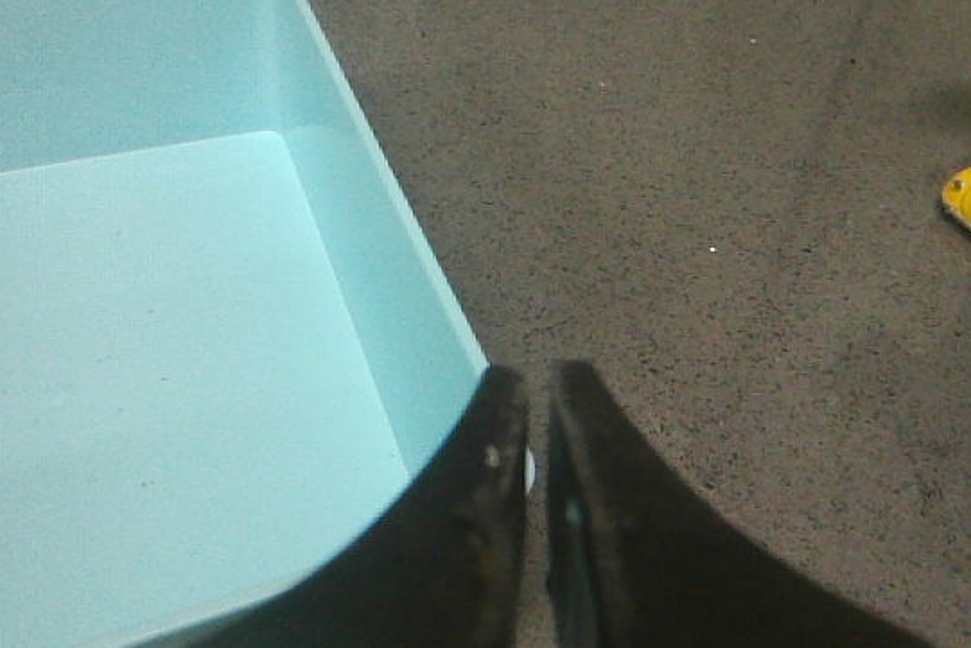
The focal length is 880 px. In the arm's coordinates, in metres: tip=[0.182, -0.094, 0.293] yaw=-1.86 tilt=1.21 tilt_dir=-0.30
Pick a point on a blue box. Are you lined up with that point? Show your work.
Blue box: pixel (221, 352)
Where the gripper would land if lowered vertically: below the image
Error right in the image ≈ -0.116 m
Error up in the image ≈ 0.169 m
Image right, in the arm's axes = (cos(yaw), sin(yaw)) = (cos(-1.86), sin(-1.86)) = (-0.285, -0.958)
Image up, in the arm's axes = (-sin(yaw), cos(yaw)) = (0.958, -0.285)
Move = error right × image right + error up × image up = -0.116 × (-0.285, -0.958) + 0.169 × (0.958, -0.285) = (0.195, 0.063) m
Goal = tip + move = (0.182, -0.094) + (0.195, 0.063) = (0.377, -0.031) m
Distance to move = √(0.195² + 0.063²) = 0.205 m
Lined up (within 0.02 m)? 0.205 ≥ 0.02, so no
